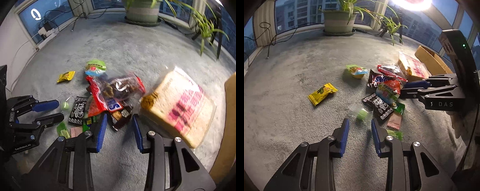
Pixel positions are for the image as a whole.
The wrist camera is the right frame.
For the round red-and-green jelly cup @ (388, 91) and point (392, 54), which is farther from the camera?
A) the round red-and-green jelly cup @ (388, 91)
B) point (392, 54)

B)

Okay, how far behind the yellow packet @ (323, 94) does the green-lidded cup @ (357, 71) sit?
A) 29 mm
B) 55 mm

A)

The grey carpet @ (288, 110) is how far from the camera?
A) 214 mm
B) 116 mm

B)

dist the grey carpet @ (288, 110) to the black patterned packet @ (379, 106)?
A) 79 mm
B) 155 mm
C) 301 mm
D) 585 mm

B)

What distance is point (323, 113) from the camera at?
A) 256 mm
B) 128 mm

B)

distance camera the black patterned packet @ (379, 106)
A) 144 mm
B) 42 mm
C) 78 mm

A)

